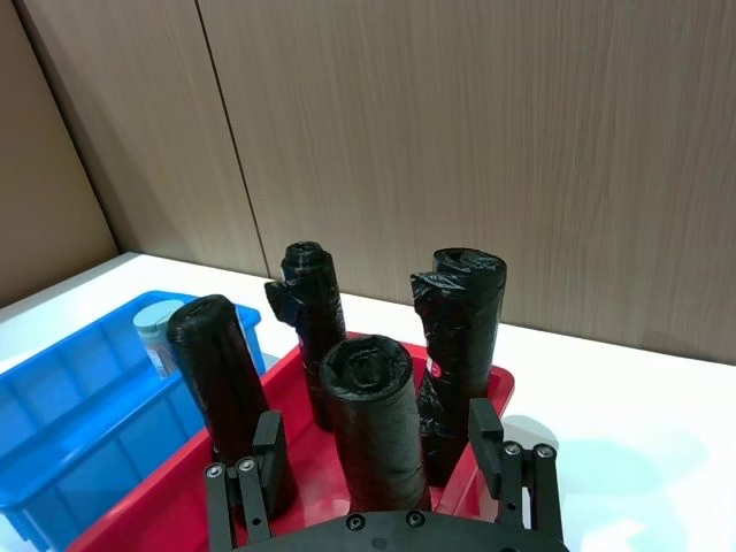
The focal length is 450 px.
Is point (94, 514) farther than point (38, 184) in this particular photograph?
No

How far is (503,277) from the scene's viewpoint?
0.27 meters

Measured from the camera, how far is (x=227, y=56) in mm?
540

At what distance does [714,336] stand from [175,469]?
44.2 centimetres

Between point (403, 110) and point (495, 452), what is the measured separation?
38.1 cm

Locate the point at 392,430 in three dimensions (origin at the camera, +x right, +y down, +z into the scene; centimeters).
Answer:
(1.1, 6.5, 19.0)

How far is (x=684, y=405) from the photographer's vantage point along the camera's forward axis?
1.185ft

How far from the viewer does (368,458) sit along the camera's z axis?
0.651ft

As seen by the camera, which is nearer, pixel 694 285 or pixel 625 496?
pixel 625 496

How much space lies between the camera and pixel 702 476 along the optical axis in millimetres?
305

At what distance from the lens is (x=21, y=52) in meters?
0.72

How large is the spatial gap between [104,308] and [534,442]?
62.5 centimetres

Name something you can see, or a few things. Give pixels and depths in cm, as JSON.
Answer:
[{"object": "cotton swabs", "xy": [153, 334], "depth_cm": 43.2}]

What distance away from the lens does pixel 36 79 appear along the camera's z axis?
744 mm

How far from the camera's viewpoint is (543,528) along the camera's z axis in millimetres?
115

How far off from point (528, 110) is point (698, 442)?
0.29 m

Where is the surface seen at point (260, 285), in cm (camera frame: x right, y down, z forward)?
(-15.6, 1.4, 67.1)

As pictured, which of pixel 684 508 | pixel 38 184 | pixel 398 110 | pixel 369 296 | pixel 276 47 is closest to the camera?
pixel 684 508
